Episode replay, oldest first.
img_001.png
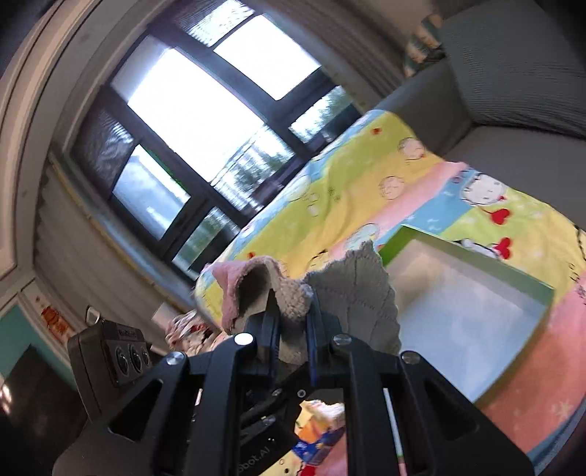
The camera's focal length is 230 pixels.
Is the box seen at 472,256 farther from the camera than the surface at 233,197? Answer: nope
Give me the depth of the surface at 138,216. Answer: 53.2 in
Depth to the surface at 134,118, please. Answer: 42.0 in
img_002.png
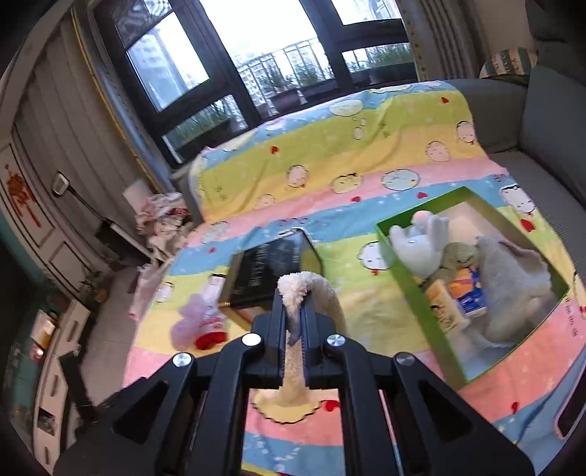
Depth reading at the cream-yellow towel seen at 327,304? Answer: 5.4 in
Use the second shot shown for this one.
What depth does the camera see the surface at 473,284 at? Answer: 8.6 in
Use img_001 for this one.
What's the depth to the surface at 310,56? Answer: 34.6 in
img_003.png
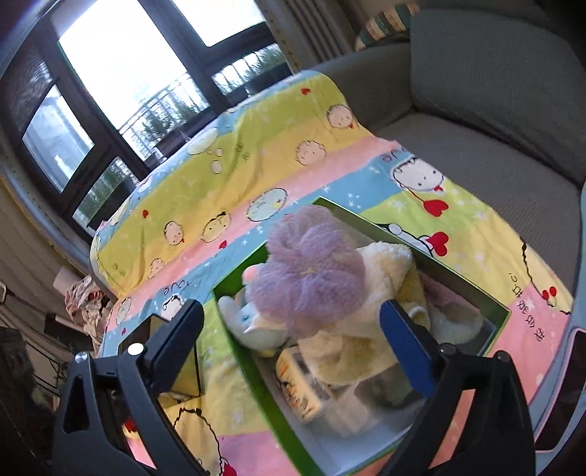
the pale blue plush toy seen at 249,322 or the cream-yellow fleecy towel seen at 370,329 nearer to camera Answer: the cream-yellow fleecy towel
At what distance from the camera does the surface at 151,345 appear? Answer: 2.7 in
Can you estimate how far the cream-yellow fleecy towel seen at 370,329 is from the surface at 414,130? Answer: 20.2 in
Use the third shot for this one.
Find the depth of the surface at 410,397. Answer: 5.5 in
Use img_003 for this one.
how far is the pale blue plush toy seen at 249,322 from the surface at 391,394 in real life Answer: 6.1 in
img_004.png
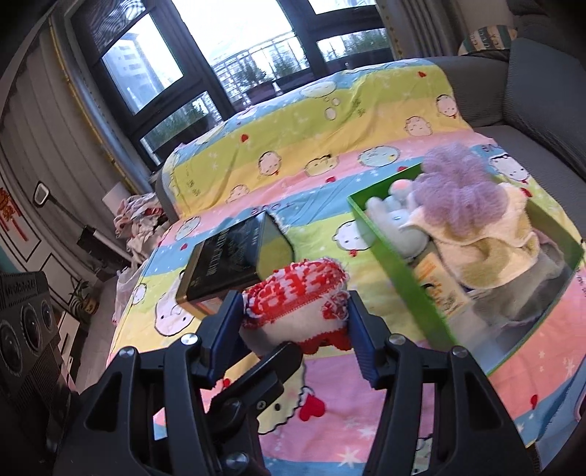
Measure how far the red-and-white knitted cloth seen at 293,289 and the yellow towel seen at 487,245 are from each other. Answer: 7.7 in
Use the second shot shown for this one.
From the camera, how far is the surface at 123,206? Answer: 49.8 in
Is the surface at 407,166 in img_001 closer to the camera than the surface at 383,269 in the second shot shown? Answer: nope
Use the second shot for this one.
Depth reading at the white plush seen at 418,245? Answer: 10.3 in
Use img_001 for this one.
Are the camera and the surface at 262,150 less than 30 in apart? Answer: nope
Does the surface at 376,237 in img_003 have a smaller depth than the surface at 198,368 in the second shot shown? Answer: nope
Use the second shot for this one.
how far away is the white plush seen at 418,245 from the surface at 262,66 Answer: 51.1 in
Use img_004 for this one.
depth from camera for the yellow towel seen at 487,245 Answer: 6.2 in
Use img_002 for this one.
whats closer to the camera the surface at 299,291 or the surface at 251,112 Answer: the surface at 299,291
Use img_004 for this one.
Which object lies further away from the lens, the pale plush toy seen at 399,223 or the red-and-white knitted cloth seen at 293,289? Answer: the pale plush toy
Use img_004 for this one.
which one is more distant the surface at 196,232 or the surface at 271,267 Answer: the surface at 196,232
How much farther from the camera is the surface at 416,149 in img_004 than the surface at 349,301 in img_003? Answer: 10.7 in
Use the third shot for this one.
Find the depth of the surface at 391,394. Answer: 5.9 in
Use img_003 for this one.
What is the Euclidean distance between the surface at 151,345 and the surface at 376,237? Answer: 8.9 in
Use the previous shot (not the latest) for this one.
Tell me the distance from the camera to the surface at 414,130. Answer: 17.9 in
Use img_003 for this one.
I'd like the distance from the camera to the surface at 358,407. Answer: 6.5 in
